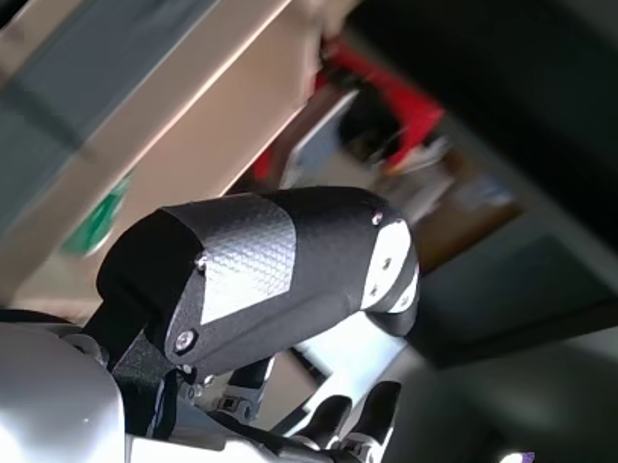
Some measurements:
Query: Estimate how far from the lens pixel (545, 35) is. [centimeters] No need to be exact.
Result: 267 centimeters
Query: Is pixel (176, 185) nearer to the camera than pixel (457, 185), or the other way round?
Result: pixel (176, 185)
Query: Quick sanity check: pixel (476, 240) more than 700 centimeters out from the camera? Yes or no?
Result: no
Query: camera to pixel (460, 107) distance pls
[centimeters] No need to be exact.
Result: 329 centimeters
Query: I need to know: is pixel (533, 190) nearer the camera than pixel (178, 132) is? Yes or no?
Result: no
